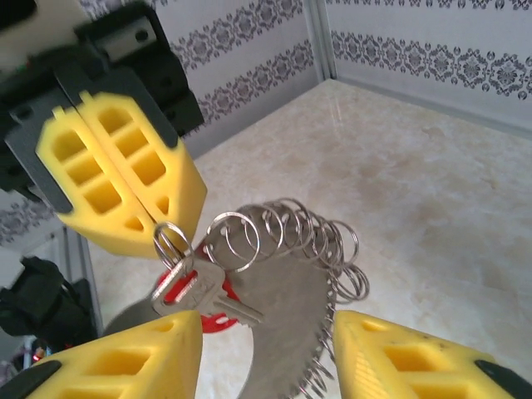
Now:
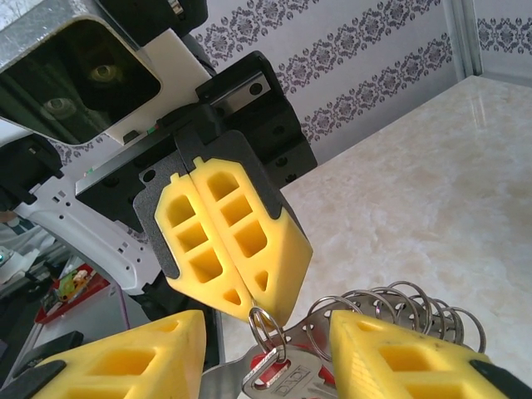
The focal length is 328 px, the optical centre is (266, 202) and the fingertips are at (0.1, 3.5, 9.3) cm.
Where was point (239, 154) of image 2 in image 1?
[131, 89]
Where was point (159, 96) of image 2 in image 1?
[30, 24]
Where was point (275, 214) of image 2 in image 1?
[172, 144]
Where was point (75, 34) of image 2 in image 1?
out of view
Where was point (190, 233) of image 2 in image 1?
[81, 167]
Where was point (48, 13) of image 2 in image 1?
out of view
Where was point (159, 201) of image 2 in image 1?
[40, 136]
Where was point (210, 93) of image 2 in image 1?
[92, 34]
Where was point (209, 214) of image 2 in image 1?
[103, 147]
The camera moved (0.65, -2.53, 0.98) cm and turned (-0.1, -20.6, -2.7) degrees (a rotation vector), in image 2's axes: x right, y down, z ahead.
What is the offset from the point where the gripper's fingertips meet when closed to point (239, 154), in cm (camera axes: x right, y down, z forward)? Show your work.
Match in image 1: (131, 89)
Lens distortion: small
With the camera's turn undone = (131, 89) rotated by (0.1, 20.6, 2.7) degrees = (261, 93)
Parallax in y = 93 - 154 = -61 px
Pixels from centre = 93 - 202 = -109 px
Depth = (focal length × move down - pixels from centre × move ahead) / parallax = (328 × (-2.53) - (-109) × 0.98) / (-61) = (-829.84 - (-106.82)) / (-61) = -723.02 / (-61) = 11.9 cm
Right of the camera = (x - centre x) × depth / focal length = (239 - 266) × 11.9 / 328 = -1.0 cm
Down from the camera = (y - centre y) × depth / focal length = (154 - 202) × 11.9 / 328 = -1.7 cm
Offset = (right, down, depth) - fingertips = (-1.0, -1.7, 11.9) - (0.1, 3.5, 9.3) = (-1.1, -5.2, 2.6) cm
Would the fingertips close on that exact spot? no
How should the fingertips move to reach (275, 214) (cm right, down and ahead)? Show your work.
Match in image 1: (172, 144)
Lens distortion: small
With the camera's turn undone = (172, 144) rotated by (0.1, 20.6, 2.7) degrees = (295, 144)
Parallax in y = 144 - 214 = -70 px
Pixels from centre = 144 - 202 = -58 px
Depth = (focal length × move down - pixels from centre × move ahead) / parallax = (328 × (-2.53) - (-58) × 0.98) / (-70) = (-829.84 - (-56.84)) / (-70) = -773 / (-70) = 11.0 cm
Right of the camera = (x - centre x) × depth / focal length = (275 - 266) × 11.0 / 328 = 0.3 cm
Down from the camera = (y - centre y) × depth / focal length = (214 - 202) × 11.0 / 328 = 0.4 cm
Offset = (right, down, depth) - fingertips = (0.3, 0.4, 11.0) - (0.1, 3.5, 9.3) = (0.2, -3.1, 1.7) cm
Would the fingertips close on that exact spot? no
